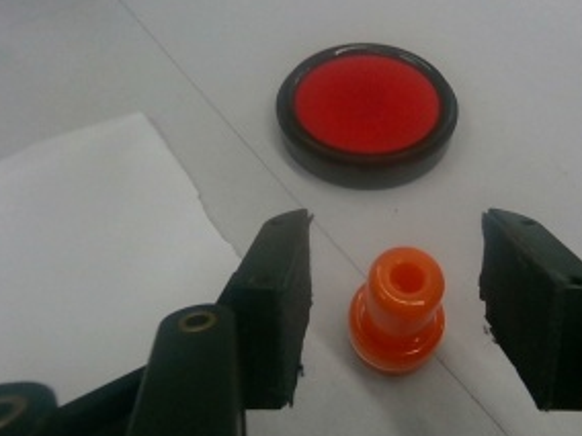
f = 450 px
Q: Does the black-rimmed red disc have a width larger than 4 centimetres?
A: yes
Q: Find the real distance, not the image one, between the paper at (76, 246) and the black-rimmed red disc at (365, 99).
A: 11.3 centimetres
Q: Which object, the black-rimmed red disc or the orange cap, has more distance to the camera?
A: It would be the black-rimmed red disc.
